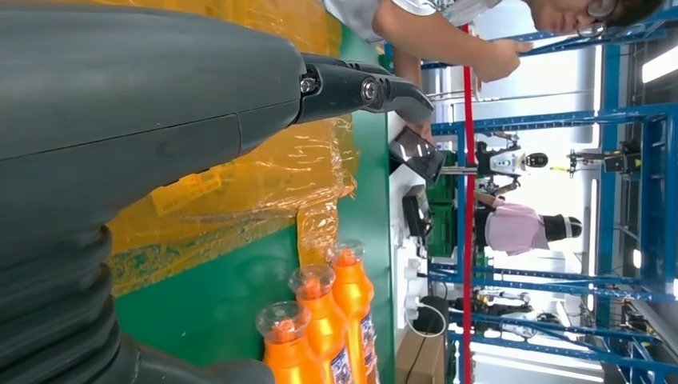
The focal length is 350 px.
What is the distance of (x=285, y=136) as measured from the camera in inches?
18.12
